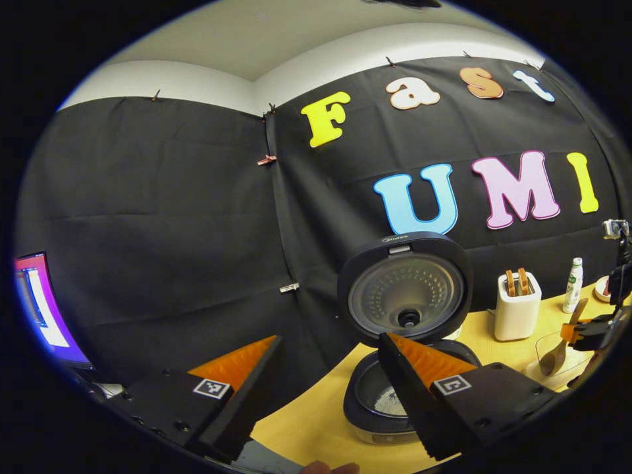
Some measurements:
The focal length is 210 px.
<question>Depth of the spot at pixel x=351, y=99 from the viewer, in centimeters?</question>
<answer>I'd say 83.3 cm.</answer>
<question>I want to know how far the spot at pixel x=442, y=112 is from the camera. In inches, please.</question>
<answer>25.0 in or so.</answer>
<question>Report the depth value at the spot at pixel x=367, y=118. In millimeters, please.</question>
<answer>815 mm, roughly.</answer>
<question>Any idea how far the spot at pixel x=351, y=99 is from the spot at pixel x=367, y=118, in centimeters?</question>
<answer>Straight line: 16.9 cm.</answer>
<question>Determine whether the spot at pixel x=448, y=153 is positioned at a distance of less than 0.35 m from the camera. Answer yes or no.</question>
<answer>no</answer>
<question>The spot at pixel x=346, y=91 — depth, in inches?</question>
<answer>Roughly 33.0 in.</answer>
